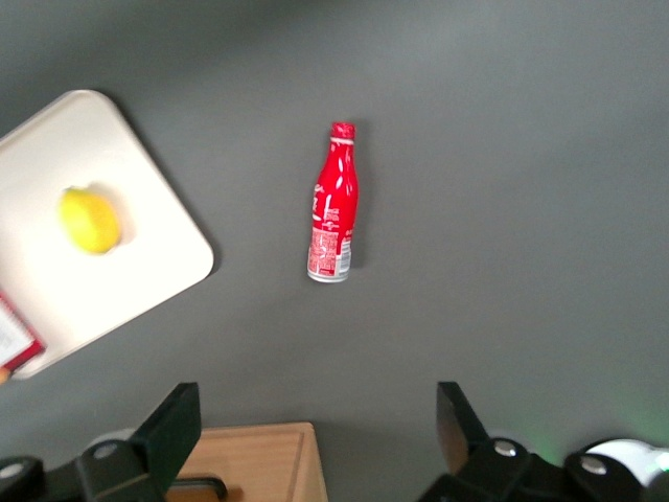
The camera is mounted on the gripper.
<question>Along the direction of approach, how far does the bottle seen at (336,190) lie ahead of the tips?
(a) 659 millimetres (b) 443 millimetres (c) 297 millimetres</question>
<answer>c</answer>
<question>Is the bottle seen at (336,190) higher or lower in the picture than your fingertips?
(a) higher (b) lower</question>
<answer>a</answer>
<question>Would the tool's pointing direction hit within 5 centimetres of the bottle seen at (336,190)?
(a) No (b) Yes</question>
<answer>a</answer>
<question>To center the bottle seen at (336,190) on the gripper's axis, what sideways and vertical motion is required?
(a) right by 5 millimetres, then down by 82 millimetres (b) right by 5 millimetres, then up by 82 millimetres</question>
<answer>b</answer>
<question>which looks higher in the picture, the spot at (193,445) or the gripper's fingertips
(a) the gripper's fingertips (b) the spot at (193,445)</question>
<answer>a</answer>
